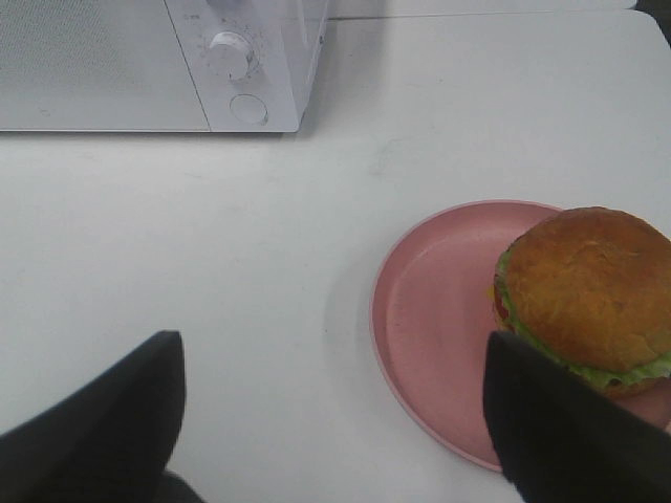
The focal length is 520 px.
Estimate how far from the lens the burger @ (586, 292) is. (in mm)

~281 millimeters

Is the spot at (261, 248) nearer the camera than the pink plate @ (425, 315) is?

No

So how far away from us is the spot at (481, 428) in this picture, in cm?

~33.9 centimeters

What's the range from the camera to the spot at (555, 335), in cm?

~29.1 centimeters

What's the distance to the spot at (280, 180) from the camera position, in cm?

~50.7 centimeters

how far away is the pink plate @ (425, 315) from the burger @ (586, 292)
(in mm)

~135 millimeters

